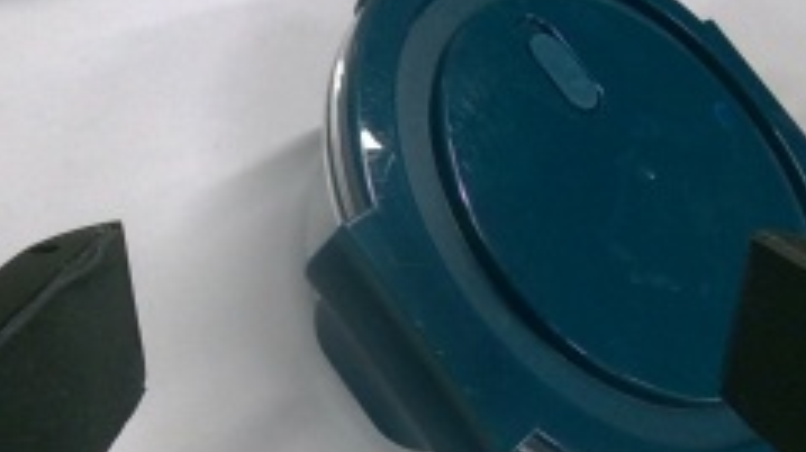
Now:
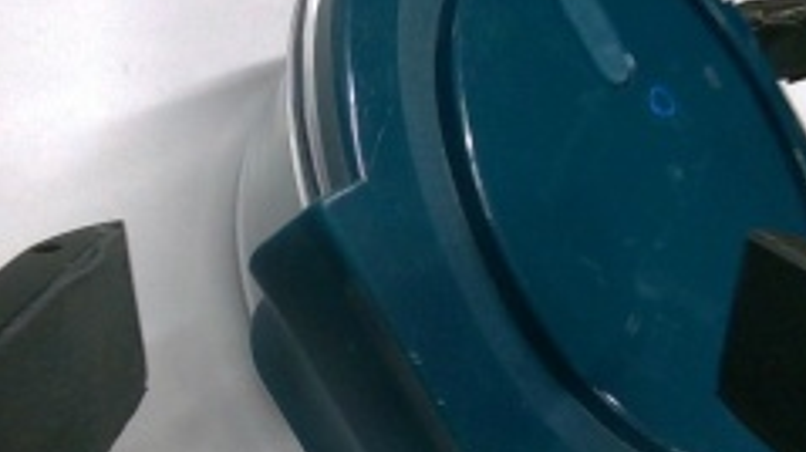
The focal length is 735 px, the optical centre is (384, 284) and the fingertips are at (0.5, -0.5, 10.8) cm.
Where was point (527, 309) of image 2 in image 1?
[511, 284]
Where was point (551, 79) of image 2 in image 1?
[525, 116]
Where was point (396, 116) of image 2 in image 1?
[397, 159]
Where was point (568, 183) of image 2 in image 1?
[543, 191]
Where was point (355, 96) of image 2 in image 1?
[366, 148]
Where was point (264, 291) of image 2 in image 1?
[318, 293]
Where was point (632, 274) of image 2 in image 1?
[605, 253]
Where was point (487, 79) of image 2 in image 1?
[470, 122]
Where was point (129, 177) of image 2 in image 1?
[227, 226]
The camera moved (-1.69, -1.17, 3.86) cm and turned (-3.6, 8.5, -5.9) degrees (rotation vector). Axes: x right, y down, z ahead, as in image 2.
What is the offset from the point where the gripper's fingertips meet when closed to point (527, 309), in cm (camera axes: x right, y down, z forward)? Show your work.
Same point in image 1: (511, 284)
Lens distortion: small
Corrected for the turn = (511, 284) rotated by (3.6, -8.5, 5.9) degrees = (403, 245)
Disparity in x = 403 - 527 = -124 px
Pixels from centre = 403 - 384 = 19 px
Depth = (focal length * move right - pixels from centre * move ahead) / disparity = (735 * (-1.69) - 19 * 3.86) / (-124) = (-1242.15 - 73.34) / (-124) = -1315.49 / (-124) = 10.6 cm
Right of the camera = (x - centre x) * depth / focal length = (527 - 384) * 10.6 / 735 = 2.1 cm
Down from the camera = (y - centre y) * depth / focal length = (309 - 284) * 10.6 / 735 = 0.4 cm
Offset = (right, down, depth) - fingertips = (2.1, 0.4, 10.6) - (0.5, -0.5, 10.8) = (1.6, 0.9, -0.2) cm
Would closing now pinch that exact spot? yes
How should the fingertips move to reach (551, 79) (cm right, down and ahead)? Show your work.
Same point in image 1: (525, 116)
Lens distortion: small
Corrected for the turn = (525, 116) rotated by (3.6, -8.5, 5.9) degrees = (435, 80)
Disparity in x = 435 - 551 = -116 px
Pixels from centre = 435 - 384 = 51 px
Depth = (focal length * move right - pixels from centre * move ahead) / disparity = (735 * (-1.69) - 51 * 3.86) / (-116) = (-1242.15 - 196.86) / (-116) = -1439.01 / (-116) = 12.4 cm
Right of the camera = (x - centre x) * depth / focal length = (551 - 384) * 12.4 / 735 = 2.8 cm
Down from the camera = (y - centre y) * depth / focal length = (79 - 284) * 12.4 / 735 = -3.5 cm
Offset = (right, down, depth) - fingertips = (2.8, -3.5, 12.4) - (0.5, -0.5, 10.8) = (2.3, -3.0, 1.6) cm
Would closing now pinch that exact spot? no
